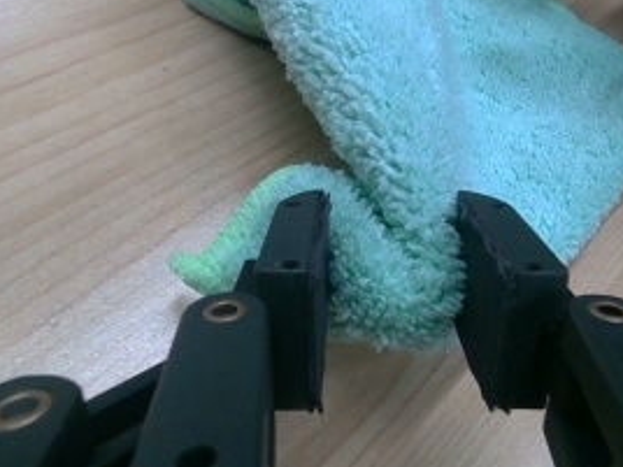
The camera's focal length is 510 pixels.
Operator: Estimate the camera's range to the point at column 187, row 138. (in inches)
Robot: The point at column 187, row 138 sits about 5.9 in away.
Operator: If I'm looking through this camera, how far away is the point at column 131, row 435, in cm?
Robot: About 6.6 cm from the camera.
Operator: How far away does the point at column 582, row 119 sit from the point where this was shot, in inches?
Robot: About 7.1 in.
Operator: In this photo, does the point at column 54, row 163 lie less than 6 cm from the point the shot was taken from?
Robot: No.
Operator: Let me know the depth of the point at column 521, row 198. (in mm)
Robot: 156 mm, roughly.
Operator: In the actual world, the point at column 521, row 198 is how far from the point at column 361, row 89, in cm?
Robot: Best guess: 7.4 cm.
